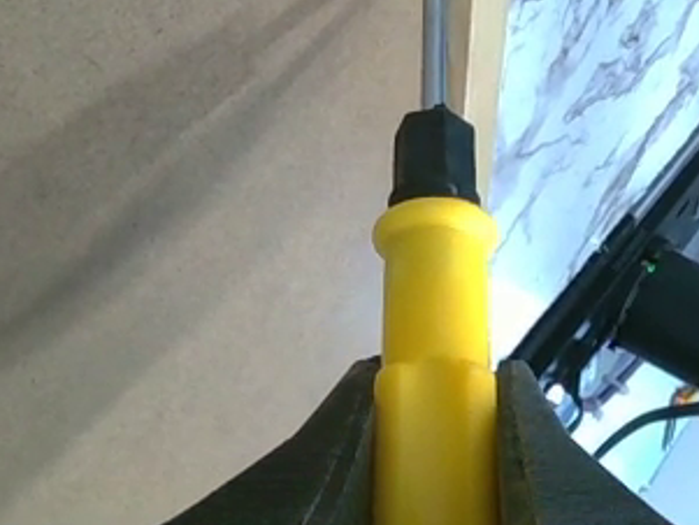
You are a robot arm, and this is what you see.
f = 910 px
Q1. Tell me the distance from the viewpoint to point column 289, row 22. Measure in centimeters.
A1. Approximately 16.2 centimeters

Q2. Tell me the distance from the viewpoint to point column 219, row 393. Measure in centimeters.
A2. Approximately 20.9 centimeters

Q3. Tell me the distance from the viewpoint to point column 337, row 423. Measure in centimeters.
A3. Approximately 11.1 centimeters

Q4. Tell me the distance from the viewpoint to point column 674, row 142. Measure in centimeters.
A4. Approximately 46.7 centimeters

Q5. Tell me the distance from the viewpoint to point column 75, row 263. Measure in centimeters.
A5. Approximately 15.0 centimeters

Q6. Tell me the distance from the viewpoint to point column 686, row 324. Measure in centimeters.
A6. Approximately 45.3 centimeters

